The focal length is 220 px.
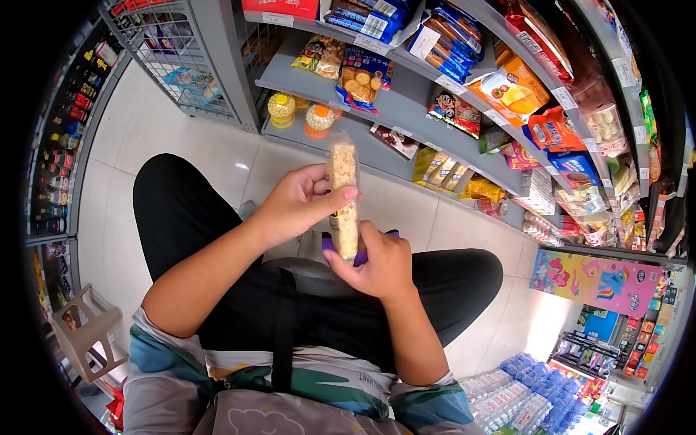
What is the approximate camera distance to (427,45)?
0.239 metres

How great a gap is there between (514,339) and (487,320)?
2.345 ft

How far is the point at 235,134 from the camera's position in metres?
0.694

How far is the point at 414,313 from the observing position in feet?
1.045

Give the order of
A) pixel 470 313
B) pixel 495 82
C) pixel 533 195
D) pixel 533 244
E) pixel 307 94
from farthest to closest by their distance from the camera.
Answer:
pixel 533 244
pixel 533 195
pixel 307 94
pixel 470 313
pixel 495 82

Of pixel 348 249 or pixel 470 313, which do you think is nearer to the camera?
pixel 348 249

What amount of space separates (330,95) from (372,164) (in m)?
0.362

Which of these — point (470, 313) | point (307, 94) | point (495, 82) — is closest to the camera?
point (495, 82)

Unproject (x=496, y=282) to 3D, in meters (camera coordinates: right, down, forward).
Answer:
(0.293, 0.142, 0.415)

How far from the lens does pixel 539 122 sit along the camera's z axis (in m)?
0.308

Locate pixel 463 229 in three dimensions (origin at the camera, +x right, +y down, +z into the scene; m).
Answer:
(0.498, 0.057, 1.046)

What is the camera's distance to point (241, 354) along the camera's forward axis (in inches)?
9.91

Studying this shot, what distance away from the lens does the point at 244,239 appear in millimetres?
233

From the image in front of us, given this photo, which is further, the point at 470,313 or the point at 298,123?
the point at 298,123

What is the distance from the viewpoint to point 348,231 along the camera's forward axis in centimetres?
28.0

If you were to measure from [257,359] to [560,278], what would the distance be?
179.5 centimetres

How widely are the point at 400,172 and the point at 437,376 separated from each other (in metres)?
0.668

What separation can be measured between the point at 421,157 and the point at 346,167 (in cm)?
61.5

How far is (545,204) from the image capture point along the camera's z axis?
703 millimetres

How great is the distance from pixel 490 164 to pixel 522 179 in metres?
0.213

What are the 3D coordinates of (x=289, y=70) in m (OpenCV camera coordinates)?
(-0.180, -0.355, 0.425)

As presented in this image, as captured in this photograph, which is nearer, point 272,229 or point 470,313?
point 272,229

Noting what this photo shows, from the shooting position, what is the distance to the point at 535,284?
1.304m
